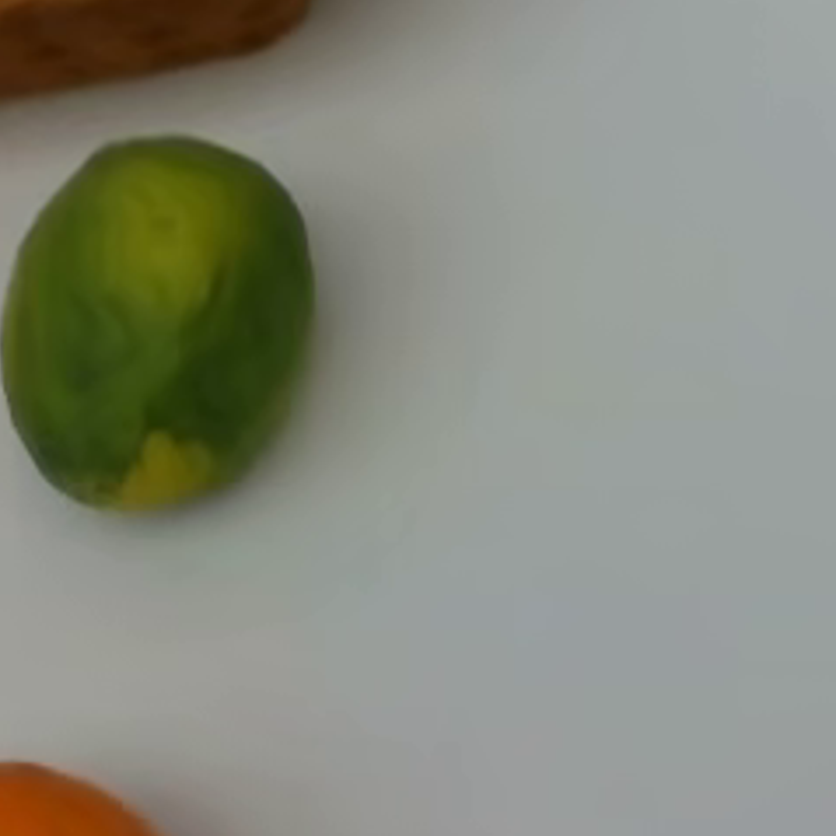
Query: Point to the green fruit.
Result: [159, 323]
